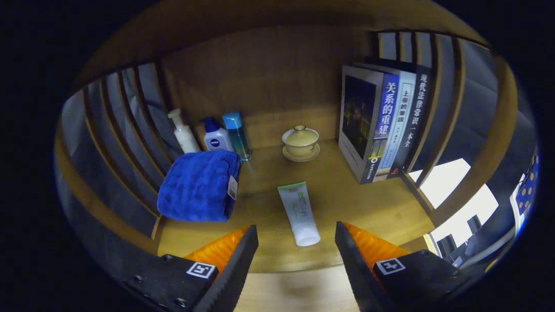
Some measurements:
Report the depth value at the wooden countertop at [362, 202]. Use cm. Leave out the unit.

26.7

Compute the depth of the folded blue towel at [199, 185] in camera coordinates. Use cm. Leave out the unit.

28.9

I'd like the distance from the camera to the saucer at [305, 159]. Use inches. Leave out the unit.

15.4

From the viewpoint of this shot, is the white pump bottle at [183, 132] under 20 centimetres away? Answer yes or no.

No

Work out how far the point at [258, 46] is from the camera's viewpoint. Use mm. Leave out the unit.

271

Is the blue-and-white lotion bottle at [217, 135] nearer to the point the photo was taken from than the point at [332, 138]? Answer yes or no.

Yes

